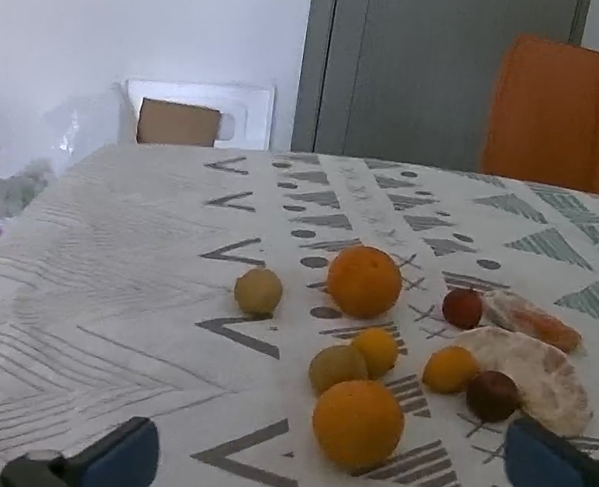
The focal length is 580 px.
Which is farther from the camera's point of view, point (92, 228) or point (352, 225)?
point (352, 225)

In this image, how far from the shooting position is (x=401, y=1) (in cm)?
160.4

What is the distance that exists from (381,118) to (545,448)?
1.72 meters

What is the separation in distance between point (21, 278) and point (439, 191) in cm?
36.8

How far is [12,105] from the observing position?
1.66 metres

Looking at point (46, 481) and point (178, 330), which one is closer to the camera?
point (46, 481)

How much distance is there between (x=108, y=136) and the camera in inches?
60.96

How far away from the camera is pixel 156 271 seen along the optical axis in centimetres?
34.6

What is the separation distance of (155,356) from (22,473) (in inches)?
7.61

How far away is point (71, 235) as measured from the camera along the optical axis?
1.231 ft

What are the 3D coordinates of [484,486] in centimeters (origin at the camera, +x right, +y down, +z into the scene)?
(8.0, 10.5, 22.5)

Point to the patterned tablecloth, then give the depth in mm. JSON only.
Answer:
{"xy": [91, 266], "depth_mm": 343}

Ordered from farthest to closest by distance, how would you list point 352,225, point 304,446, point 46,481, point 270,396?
point 352,225 → point 270,396 → point 304,446 → point 46,481

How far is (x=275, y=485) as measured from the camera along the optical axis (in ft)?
0.71

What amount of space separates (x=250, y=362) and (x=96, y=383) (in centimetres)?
7.7

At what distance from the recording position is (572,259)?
434 millimetres

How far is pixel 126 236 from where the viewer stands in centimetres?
38.3

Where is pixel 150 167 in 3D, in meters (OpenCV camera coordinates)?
(-0.134, -0.069, 0.506)
